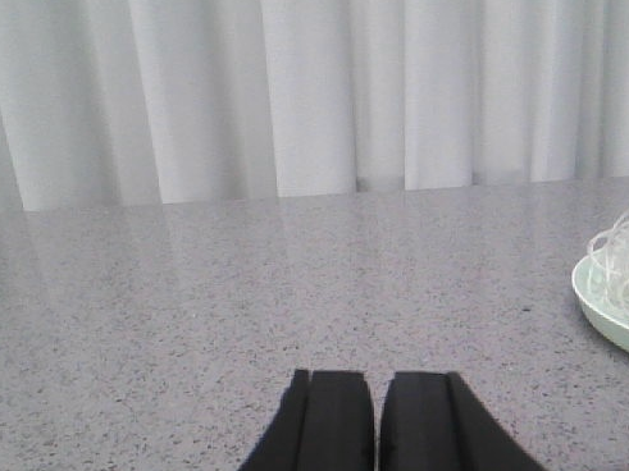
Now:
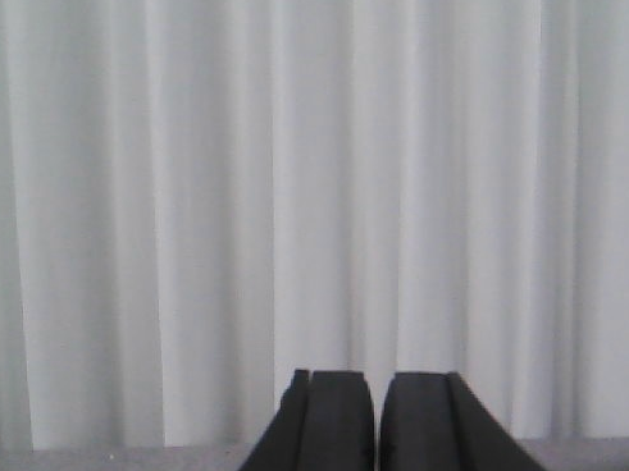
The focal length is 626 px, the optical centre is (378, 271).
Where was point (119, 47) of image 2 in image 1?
out of view
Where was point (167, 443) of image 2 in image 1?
[163, 198]
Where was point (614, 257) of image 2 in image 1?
out of view
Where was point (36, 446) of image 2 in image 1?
[26, 206]
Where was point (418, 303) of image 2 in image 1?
[426, 24]
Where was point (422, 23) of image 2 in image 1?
out of view
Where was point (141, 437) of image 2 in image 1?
[137, 196]
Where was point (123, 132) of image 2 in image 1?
out of view
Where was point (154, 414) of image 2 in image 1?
[146, 170]
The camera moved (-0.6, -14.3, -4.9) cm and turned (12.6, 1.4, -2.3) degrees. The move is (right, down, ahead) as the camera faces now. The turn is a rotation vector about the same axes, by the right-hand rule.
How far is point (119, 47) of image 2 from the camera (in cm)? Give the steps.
Match in image 1: out of view, so can't triangulate
Depth ≈ 71.1 cm
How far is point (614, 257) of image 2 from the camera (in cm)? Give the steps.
Match in image 1: out of view, so can't triangulate
Depth ≈ 75.9 cm
